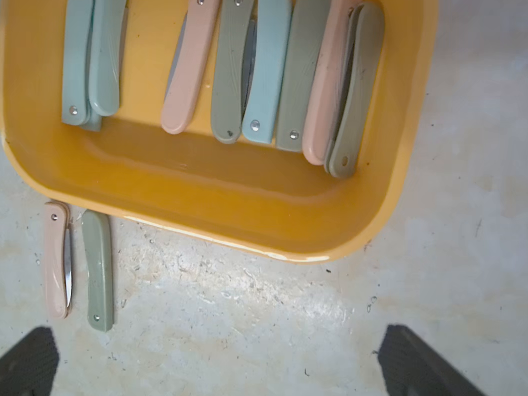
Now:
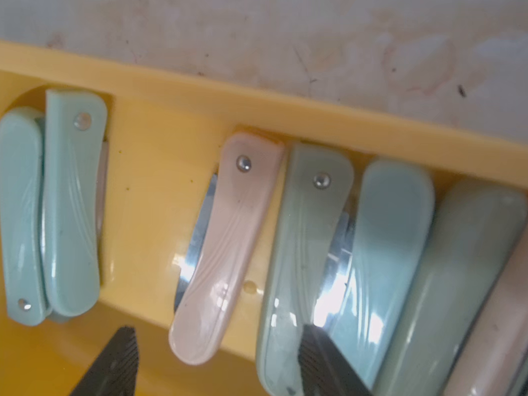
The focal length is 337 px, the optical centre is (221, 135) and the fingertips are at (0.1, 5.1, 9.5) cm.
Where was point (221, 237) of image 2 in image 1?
[189, 46]
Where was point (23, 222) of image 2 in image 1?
[79, 50]
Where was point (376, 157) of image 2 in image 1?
out of view
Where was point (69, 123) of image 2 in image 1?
out of view
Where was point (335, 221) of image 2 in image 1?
[246, 24]
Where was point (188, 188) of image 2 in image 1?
[172, 29]
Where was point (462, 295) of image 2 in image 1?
[307, 59]
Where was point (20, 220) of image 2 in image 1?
[77, 49]
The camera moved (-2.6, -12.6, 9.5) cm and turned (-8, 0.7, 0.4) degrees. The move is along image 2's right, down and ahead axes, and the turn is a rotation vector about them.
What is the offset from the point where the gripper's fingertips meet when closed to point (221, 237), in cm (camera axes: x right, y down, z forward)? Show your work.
Match in image 1: (189, 46)
Lens distortion: small
Corrected for the turn = (189, 46) rotated by (8, -0.7, -0.4) degrees = (182, -7)
Disparity in y = -7 - 237 = -244 px
Pixels from centre = -7 - 135 = -142 px
Depth = (focal length * move down - pixels from centre * move ahead) / disparity = (337 * (-12.6) - (-142) * 9.5) / (-244) = (-4246.2 - (-1349)) / (-244) = -2897.2 / (-244) = 11.9 cm
Right of the camera ~ 0.0 cm
Down from the camera ~ 3.4 cm
From the fingertips = (right, down, depth) - fingertips = (0.0, 3.4, 11.9) - (0.1, 5.1, 9.5) = (-0.1, -1.7, 2.4) cm
If I closed now, would that point be between the fingertips? no
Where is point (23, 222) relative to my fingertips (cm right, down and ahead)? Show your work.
Match in image 1: (79, 50)
Lens distortion: small
Corrected for the turn = (79, 50) rotated by (8, -0.7, -0.4) degrees = (67, -2)
Disparity in y = -2 - 222 = -224 px
Pixels from centre = -2 - 135 = -137 px
Depth = (focal length * move down - pixels from centre * move ahead) / disparity = (337 * (-12.6) - (-137) * 9.5) / (-224) = (-4246.2 - (-1301.5)) / (-224) = -2944.7 / (-224) = 13.1 cm
Right of the camera ~ -7.7 cm
Down from the camera ~ 3.2 cm
From the fingertips = (right, down, depth) - fingertips = (-7.7, 3.2, 13.1) - (0.1, 5.1, 9.5) = (-7.8, -1.9, 3.6) cm
If I closed now, would that point be between the fingertips? no
